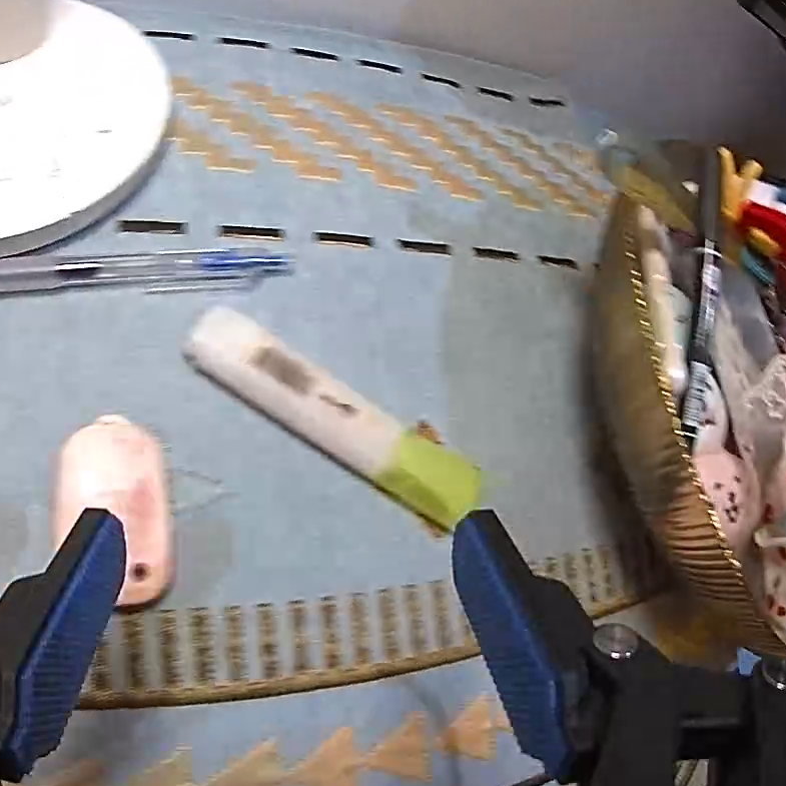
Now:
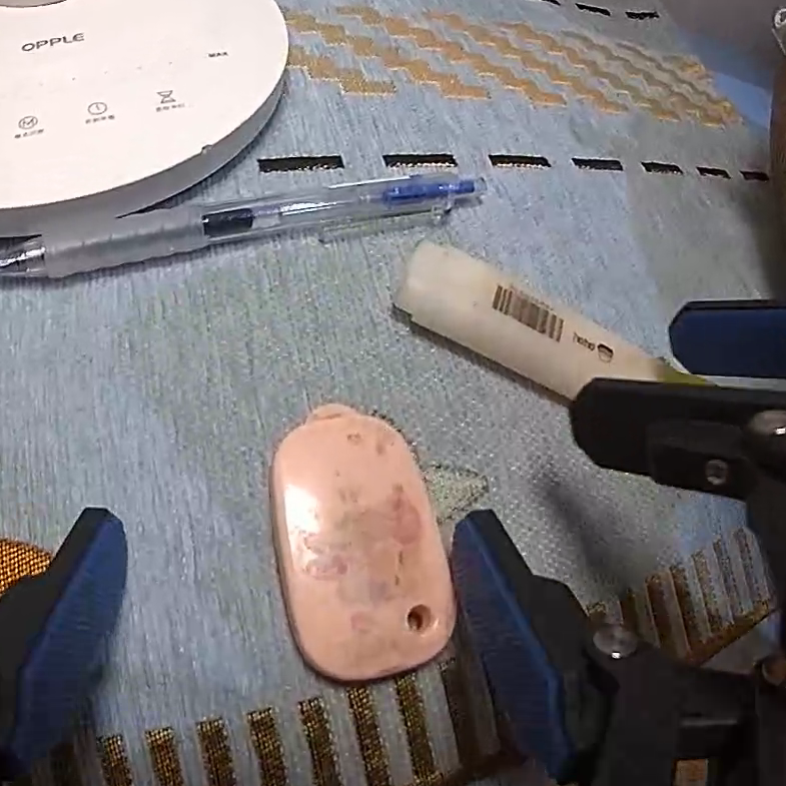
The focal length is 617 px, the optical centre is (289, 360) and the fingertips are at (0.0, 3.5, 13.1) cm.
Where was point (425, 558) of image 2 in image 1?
[154, 531]
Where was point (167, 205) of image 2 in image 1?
[41, 252]
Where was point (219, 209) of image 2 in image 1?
[71, 263]
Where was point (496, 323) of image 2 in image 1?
[255, 376]
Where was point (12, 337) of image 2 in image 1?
out of view
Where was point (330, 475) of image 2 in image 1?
[96, 463]
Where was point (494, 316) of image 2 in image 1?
[253, 371]
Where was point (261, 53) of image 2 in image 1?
[136, 136]
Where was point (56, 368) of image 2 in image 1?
out of view
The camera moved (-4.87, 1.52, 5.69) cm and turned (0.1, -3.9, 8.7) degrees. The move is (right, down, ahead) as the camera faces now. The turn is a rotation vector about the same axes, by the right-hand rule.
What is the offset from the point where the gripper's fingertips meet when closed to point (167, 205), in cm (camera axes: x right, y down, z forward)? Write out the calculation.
Same point in image 1: (41, 252)
Lens distortion: too large to triangulate
Depth by eye ~ 16.2 cm
Right of the camera ~ -3.3 cm
Down from the camera ~ -4.2 cm
From the fingertips = (right, down, depth) - fingertips = (-3.3, -4.2, 16.2) - (0.0, 3.5, 13.1) = (-3.3, -7.7, 3.1) cm
Between the fingers? no
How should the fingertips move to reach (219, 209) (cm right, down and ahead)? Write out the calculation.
Same point in image 1: (71, 263)
Lens distortion: too large to triangulate
Depth by eye ~ 15.6 cm
Right of the camera = (x - centre x) * depth / focal length = (219 - 289) * 15.6 / 617 = -1.8 cm
Down from the camera = (y - centre y) * depth / focal length = (209 - 360) * 15.6 / 617 = -3.8 cm
From the fingertips = (right, down, depth) - fingertips = (-1.8, -3.8, 15.6) - (0.0, 3.5, 13.1) = (-1.8, -7.3, 2.5) cm
Between the fingers? no
